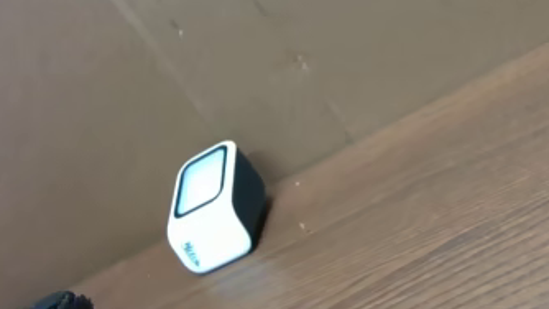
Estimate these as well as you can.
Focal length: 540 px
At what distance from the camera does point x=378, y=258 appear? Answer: Somewhere near 43.5cm.
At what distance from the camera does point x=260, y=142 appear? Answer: Somewhere near 69.6cm.
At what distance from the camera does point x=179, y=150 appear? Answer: Somewhere near 73.1cm.
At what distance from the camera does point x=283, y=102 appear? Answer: Somewhere near 65.8cm.
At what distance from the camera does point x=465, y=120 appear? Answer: Somewhere near 52.3cm.
